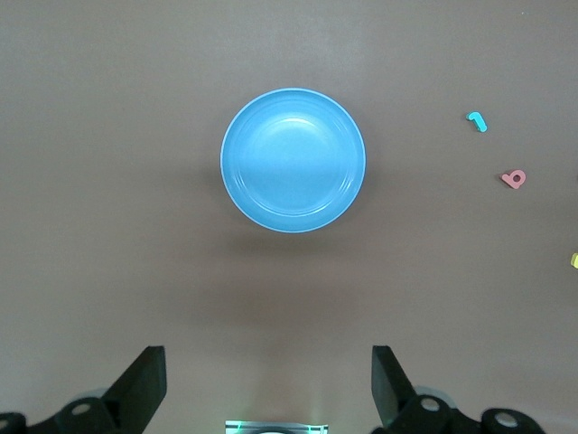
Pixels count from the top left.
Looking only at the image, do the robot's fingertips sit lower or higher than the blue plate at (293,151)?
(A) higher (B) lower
(B)
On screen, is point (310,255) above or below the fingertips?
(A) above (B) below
(A)
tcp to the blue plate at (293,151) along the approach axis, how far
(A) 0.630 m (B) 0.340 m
(B)
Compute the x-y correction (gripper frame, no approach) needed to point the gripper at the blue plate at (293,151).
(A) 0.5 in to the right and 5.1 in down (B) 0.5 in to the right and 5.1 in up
(B)
